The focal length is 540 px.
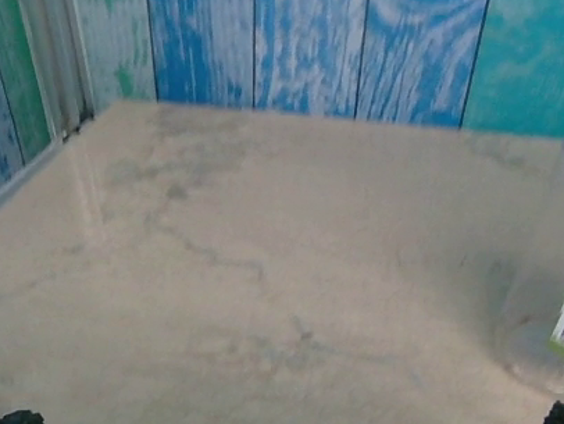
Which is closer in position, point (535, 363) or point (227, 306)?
point (535, 363)

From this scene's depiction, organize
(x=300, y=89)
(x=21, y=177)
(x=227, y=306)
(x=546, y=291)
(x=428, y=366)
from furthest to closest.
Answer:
(x=300, y=89), (x=21, y=177), (x=227, y=306), (x=428, y=366), (x=546, y=291)

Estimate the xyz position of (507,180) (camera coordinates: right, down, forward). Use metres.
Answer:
(0.168, -0.024, 0.404)

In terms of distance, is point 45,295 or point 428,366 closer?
point 428,366

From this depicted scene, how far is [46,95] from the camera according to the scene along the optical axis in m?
0.510

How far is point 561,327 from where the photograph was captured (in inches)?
8.59

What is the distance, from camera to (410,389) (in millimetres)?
240

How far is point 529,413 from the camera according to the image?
0.230m

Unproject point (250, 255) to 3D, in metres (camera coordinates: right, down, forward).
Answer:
(-0.018, 0.026, 0.320)

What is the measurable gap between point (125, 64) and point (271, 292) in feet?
1.056

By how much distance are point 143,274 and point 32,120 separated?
0.275 meters

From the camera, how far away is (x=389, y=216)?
35.9 cm

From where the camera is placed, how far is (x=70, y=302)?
28.4 centimetres

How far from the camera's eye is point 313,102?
1.663 ft

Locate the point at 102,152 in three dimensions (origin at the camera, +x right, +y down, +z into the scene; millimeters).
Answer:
(-139, -46, 426)

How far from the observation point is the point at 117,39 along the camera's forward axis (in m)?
0.508

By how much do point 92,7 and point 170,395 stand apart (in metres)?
0.390

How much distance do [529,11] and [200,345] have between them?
14.71 inches

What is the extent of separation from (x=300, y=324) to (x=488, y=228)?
0.500ft

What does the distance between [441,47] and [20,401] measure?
406mm

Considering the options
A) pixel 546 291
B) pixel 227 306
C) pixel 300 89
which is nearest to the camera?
pixel 546 291

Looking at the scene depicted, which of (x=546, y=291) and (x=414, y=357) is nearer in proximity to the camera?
(x=546, y=291)

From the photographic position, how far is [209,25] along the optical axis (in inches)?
19.23
